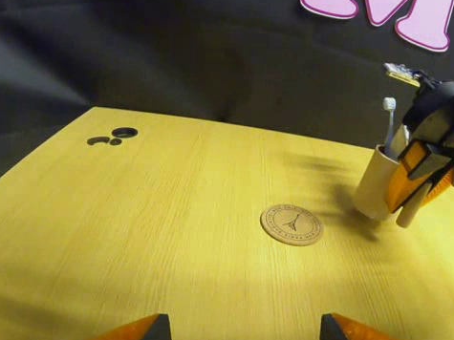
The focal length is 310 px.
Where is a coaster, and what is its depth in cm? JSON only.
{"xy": [292, 223], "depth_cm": 41.2}
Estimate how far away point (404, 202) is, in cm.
37.9
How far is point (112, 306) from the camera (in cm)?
24.8
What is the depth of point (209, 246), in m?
0.35
